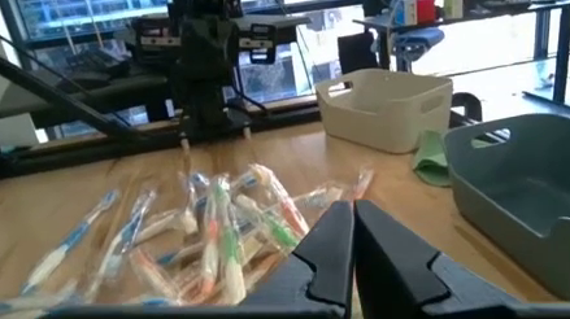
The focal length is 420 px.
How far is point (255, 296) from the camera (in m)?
0.06
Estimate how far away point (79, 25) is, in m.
3.40
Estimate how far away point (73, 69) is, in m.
1.04
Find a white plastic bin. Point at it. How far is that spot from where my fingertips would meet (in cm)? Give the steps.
Where the fingertips would meet: at (357, 215), depth ~ 10.9 cm
White plastic bin: at (394, 104), depth ~ 56.3 cm
Forward = object depth - fingertip depth = 56.3 - 10.9 = 45.4 cm
Right of the fingertips ~ 9.3 cm
Down from the fingertips ~ -7.1 cm
Total distance = sqrt(forward**2 + right**2 + down**2) = sqrt(45.4**2 + 9.3**2 + (-7.1)**2) = 46.9 cm
